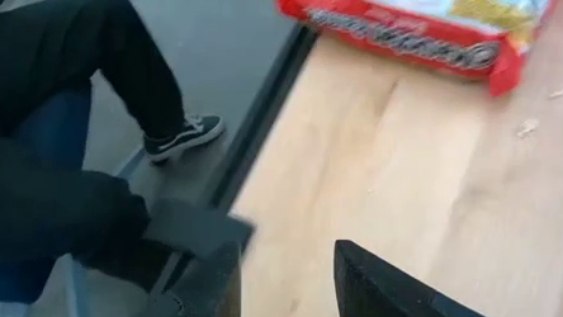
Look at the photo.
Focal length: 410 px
Q1. what is the distance from camera to point column 79, row 299 minus the distance to point column 169, row 233
I need it in inches. Number only.
A1. 30.8

Q2. Of point column 486, row 85 and point column 394, row 301, which one is farther from the camera?
A2. point column 486, row 85

Q3. Which of point column 544, row 10 and point column 523, row 216 is at the front, depth-wise?
A3. point column 523, row 216

Q4. What distance separates point column 169, row 233 from point column 486, row 85 in inches? Number only.
A4. 7.2

